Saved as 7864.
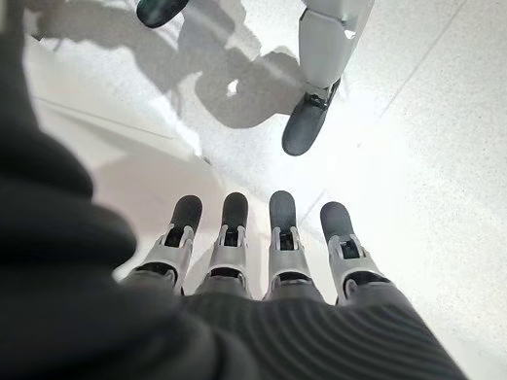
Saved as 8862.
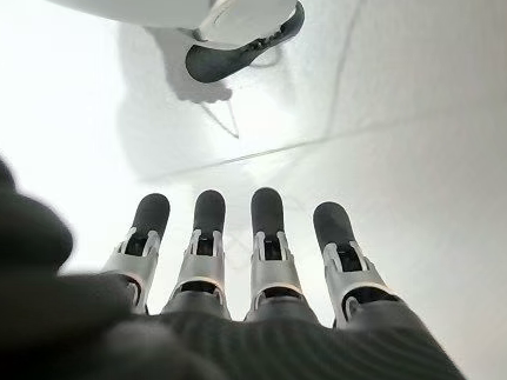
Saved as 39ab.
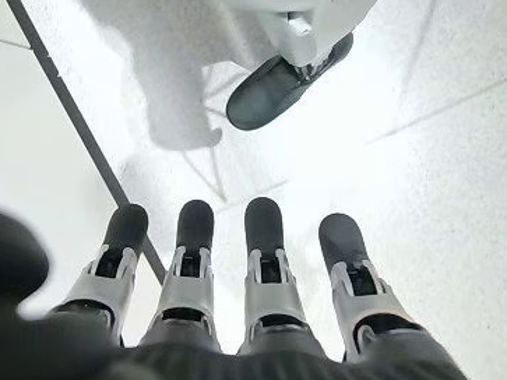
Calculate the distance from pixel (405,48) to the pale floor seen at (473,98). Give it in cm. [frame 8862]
~12.5 centimeters.
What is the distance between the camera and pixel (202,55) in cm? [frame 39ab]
~55.5 centimeters.
